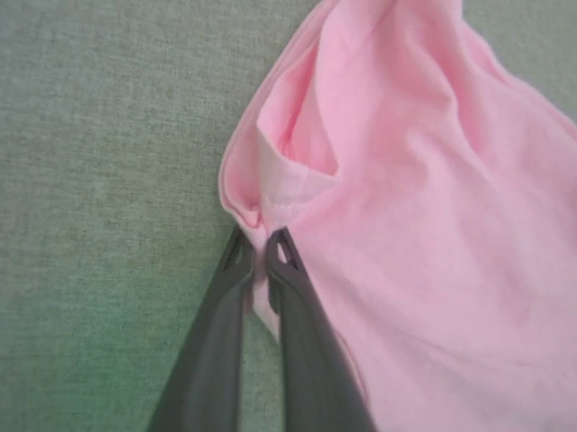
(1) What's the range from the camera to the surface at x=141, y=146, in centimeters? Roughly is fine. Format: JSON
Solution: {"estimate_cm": 10}
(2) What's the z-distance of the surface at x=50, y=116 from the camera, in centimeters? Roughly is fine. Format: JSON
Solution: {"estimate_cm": 9}
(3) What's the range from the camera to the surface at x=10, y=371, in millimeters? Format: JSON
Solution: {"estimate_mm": 88}
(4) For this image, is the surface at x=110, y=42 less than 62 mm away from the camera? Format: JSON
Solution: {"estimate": false}
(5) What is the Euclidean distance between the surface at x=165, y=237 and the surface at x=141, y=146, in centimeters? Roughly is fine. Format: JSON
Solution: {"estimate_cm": 4}
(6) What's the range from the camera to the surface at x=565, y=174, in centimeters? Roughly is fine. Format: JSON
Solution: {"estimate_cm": 17}
